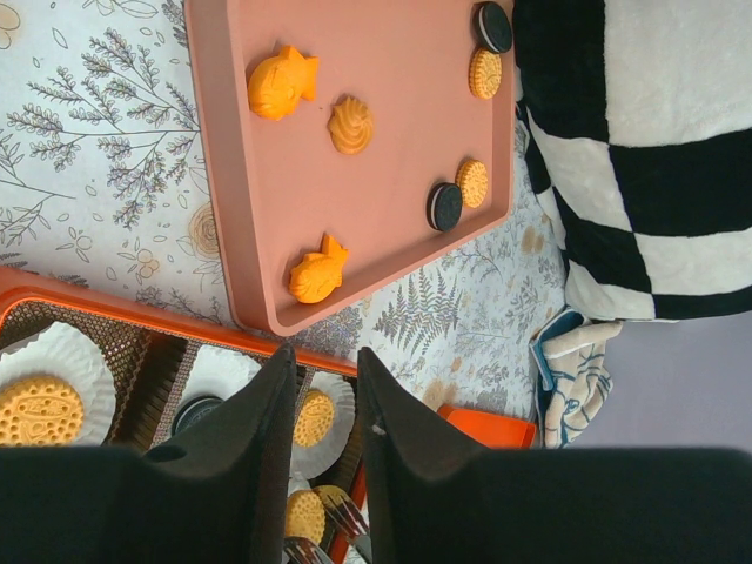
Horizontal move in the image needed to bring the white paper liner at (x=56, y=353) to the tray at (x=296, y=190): right.
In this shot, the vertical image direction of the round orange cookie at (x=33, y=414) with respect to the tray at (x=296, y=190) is down.
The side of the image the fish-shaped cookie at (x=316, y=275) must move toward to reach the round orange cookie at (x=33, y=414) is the left.
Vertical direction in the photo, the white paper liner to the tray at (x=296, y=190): up.
